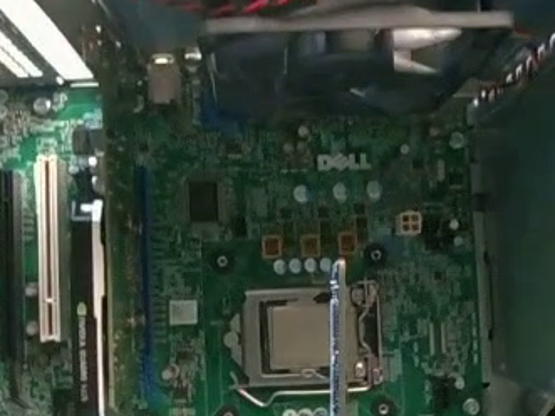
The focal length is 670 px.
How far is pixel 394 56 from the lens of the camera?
23.2cm

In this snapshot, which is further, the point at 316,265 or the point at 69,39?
the point at 316,265

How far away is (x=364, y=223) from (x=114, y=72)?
135mm

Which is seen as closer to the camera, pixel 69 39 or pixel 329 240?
pixel 69 39

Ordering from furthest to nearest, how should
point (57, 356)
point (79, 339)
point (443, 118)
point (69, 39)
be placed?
point (443, 118), point (57, 356), point (69, 39), point (79, 339)

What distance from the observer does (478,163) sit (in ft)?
1.126

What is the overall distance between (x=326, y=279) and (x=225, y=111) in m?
0.102

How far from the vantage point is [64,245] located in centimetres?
31.1

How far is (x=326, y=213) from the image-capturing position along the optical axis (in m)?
0.327

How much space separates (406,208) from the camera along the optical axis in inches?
12.98

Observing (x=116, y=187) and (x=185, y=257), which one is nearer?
(x=116, y=187)

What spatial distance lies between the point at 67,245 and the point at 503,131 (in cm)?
21.1

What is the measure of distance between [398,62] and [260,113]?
0.058 metres

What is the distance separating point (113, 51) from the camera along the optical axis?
27.9 centimetres

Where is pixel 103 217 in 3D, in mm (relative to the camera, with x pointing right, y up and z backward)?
(-66, -4, -256)

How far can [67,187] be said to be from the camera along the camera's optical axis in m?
0.319

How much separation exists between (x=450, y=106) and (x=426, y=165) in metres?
0.031

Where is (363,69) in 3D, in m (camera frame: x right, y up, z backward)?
(0.029, 0.047, -0.231)

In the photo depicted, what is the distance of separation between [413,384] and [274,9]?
8.00 inches

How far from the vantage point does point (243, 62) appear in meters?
0.240

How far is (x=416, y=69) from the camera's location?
256 millimetres

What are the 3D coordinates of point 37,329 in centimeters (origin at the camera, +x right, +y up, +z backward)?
(-11.0, -5.6, -30.6)

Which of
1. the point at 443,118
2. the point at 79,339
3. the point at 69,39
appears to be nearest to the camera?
the point at 79,339
